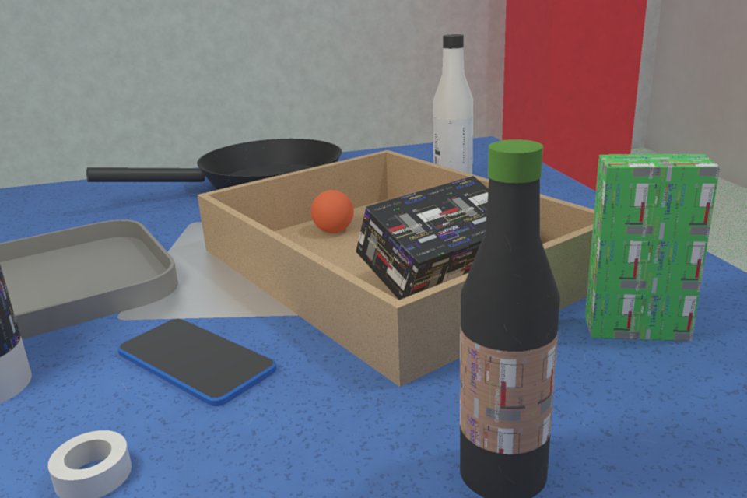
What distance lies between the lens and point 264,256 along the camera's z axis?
0.717 metres

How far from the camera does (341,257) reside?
31.99 inches

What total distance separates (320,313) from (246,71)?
3.389m

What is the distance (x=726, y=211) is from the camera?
337.4 centimetres

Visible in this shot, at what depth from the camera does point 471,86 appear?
4.119 meters

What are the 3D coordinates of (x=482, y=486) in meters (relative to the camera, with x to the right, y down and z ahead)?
(0.072, 0.157, 0.441)

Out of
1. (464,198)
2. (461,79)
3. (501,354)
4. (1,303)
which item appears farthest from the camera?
(461,79)

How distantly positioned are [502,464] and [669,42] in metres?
4.364

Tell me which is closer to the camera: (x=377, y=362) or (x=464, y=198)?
(x=377, y=362)

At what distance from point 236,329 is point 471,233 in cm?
25.9

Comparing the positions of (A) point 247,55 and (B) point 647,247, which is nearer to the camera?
(B) point 647,247

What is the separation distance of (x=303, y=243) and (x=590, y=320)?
382mm

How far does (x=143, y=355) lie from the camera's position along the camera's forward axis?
61.3 centimetres

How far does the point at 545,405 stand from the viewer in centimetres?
41.8

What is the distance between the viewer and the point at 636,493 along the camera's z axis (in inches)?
17.35

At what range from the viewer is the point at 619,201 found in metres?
0.568

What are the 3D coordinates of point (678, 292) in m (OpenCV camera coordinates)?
(0.270, 0.039, 0.593)

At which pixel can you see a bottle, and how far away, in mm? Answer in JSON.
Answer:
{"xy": [509, 335], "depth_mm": 390}
